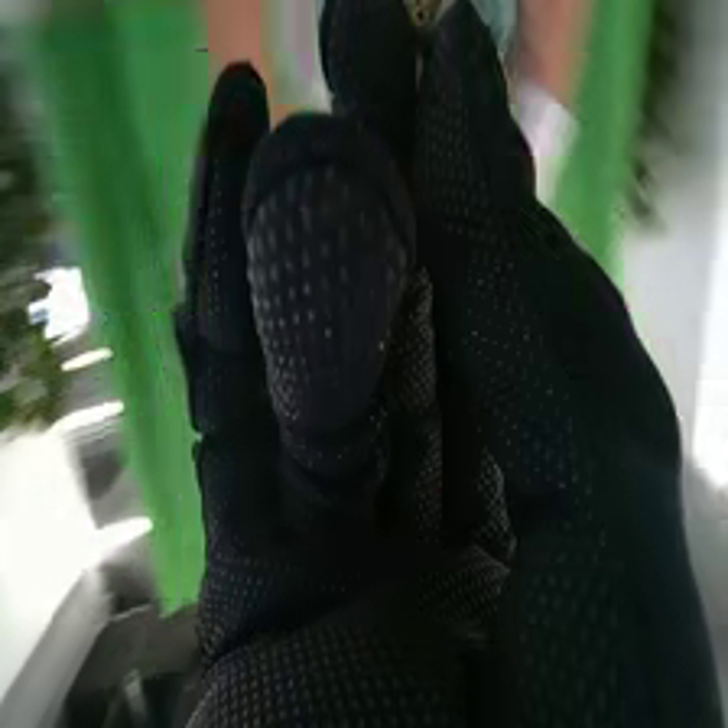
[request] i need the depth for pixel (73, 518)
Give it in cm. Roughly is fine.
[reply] 264 cm
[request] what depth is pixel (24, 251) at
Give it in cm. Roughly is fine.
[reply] 204 cm
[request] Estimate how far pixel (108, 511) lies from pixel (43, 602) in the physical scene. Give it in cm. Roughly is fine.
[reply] 57 cm
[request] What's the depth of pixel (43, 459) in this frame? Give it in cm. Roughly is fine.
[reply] 244 cm
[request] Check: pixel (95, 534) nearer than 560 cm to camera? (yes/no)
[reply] yes
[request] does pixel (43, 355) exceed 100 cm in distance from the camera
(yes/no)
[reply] yes
